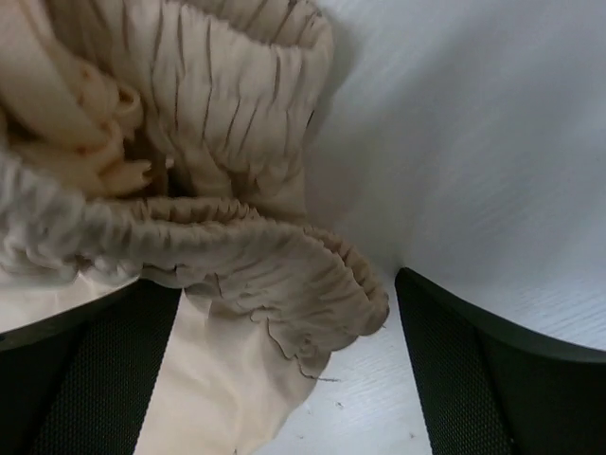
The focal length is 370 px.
Question: What distance separates the gathered elastic waistband at pixel (237, 246) from the camera? Roughly is fine. Tell me briefly.
Answer: 4 in, roughly.

Question: Can you tell if the spot at pixel (98, 423) is more than 6 in away from the camera?
Answer: no

Question: Please tell me the depth of the spot at pixel (171, 212) as seen from the camera. Roughly is fine. Answer in a sentence.
Answer: I'd estimate 4 in.

